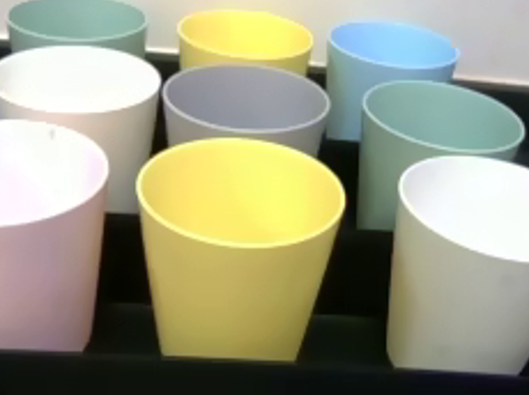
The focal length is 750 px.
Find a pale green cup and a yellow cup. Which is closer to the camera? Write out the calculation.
Pale green cup: at (433, 118), depth ≈ 39.2 cm
Yellow cup: at (240, 196), depth ≈ 31.6 cm
Compare the depths: 31.6 < 39.2
Answer: yellow cup
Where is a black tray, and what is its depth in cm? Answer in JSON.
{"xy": [336, 393], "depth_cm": 27.9}
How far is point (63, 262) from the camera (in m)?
0.263
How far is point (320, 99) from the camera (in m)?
0.358
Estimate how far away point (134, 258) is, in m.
0.336
